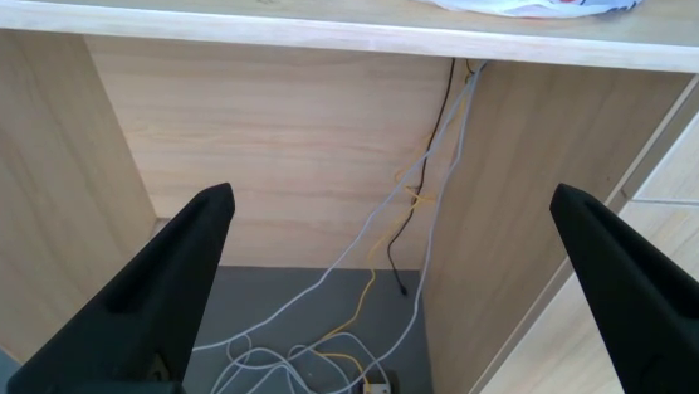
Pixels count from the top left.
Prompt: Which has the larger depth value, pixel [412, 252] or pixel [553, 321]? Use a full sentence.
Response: Between pixel [412, 252] and pixel [553, 321], the one lying at greater depth is pixel [412, 252].

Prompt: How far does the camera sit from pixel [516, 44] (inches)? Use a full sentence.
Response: Pixel [516, 44] has a depth from the camera of 11.5 inches.

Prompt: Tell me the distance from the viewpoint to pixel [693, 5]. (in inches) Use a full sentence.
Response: Pixel [693, 5] sits 12.7 inches from the camera.

